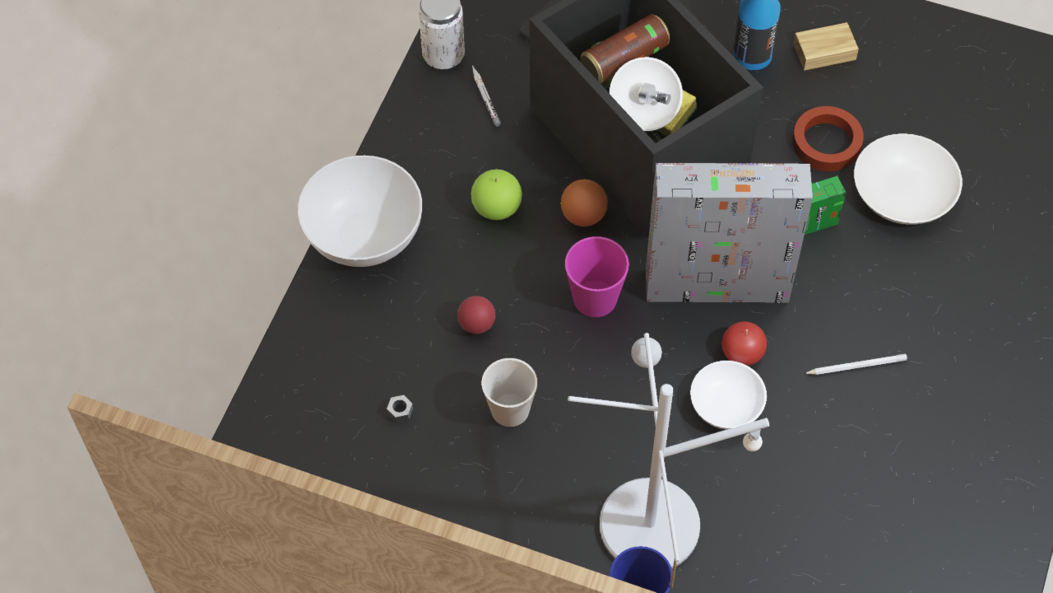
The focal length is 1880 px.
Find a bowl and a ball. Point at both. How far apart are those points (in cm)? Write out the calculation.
Bowl: pixel (360, 210), depth: about 286.1 cm
Ball: pixel (584, 203), depth: about 279.4 cm
Difference in the image plane: about 33.9 cm
Depth difference = 286.1 - 279.4 = 6.7 cm
Total distance = sqrt(difference in the image plane^2 + depth difference^2) = sqrt(33.9^2 + 6.7^2) = 34.6 cm
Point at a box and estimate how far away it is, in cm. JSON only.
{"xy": [825, 204], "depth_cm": 278.3}
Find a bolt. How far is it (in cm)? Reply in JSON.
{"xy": [652, 95], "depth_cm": 275.5}
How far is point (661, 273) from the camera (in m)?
2.710
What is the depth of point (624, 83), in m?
2.779
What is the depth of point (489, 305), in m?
2.725
